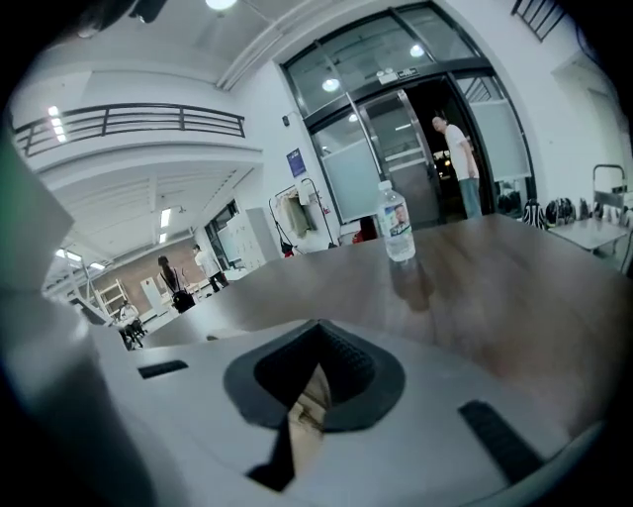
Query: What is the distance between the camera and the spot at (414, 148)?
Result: It's roughly 5.8 ft from the lens.
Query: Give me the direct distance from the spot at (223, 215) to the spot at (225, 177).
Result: Straight line: 7.0 ft.
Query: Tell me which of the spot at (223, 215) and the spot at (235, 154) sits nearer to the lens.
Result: It's the spot at (235, 154).
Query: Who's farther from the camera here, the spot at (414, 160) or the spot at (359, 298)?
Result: My answer is the spot at (414, 160).
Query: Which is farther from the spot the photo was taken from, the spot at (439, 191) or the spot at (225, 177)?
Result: Looks like the spot at (225, 177).
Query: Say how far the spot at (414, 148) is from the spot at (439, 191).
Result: 2.5 ft or so.
